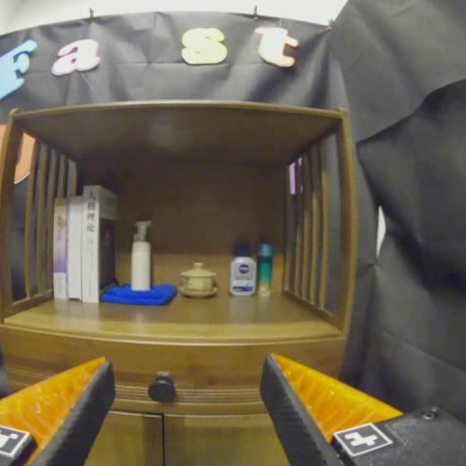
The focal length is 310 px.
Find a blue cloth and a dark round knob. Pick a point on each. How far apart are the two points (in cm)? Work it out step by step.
Blue cloth: pixel (158, 293), depth ~ 63.8 cm
Dark round knob: pixel (163, 392), depth ~ 39.1 cm
Gap in the image plane ~ 12.2 cm
Depth gap = 63.8 - 39.1 = 24.7 cm
Distance = sqrt(gap in the image plane**2 + depth gap**2) = sqrt(12.2**2 + 24.7**2) = 27.5 cm
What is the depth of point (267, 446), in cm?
40.6
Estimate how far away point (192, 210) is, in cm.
76.3
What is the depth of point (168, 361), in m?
0.414
